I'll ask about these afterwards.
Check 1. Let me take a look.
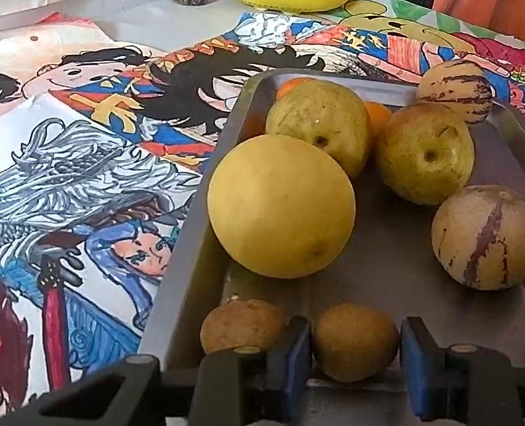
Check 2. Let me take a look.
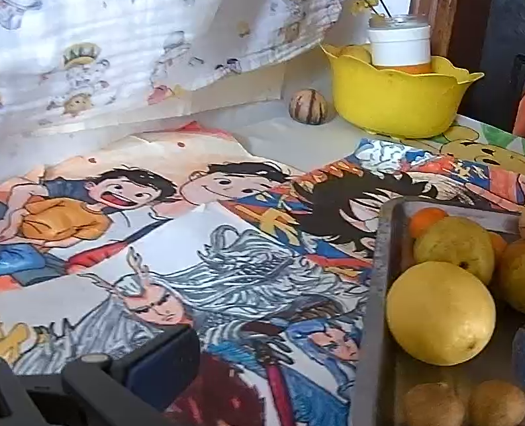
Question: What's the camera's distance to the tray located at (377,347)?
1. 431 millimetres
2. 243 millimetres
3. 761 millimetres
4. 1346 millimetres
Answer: 2. 243 millimetres

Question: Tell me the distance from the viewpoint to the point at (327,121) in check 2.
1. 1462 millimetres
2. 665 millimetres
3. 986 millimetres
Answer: 2. 665 millimetres

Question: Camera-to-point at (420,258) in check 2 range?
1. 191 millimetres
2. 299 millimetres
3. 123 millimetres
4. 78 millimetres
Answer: 2. 299 millimetres

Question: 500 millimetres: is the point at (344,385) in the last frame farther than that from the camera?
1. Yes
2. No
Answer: 2. No

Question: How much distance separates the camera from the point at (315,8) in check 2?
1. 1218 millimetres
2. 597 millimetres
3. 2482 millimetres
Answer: 2. 597 millimetres

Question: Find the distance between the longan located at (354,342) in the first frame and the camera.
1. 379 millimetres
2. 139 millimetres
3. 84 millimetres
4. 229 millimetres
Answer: 2. 139 millimetres

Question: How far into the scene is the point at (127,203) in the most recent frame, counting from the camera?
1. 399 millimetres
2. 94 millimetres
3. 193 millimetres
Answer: 1. 399 millimetres

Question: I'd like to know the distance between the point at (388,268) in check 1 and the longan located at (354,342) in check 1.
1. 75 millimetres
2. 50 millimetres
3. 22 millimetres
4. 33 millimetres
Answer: 1. 75 millimetres

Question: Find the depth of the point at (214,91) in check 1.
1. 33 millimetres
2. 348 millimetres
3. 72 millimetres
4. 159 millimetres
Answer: 2. 348 millimetres

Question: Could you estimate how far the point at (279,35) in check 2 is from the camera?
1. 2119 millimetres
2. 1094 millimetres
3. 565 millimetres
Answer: 3. 565 millimetres

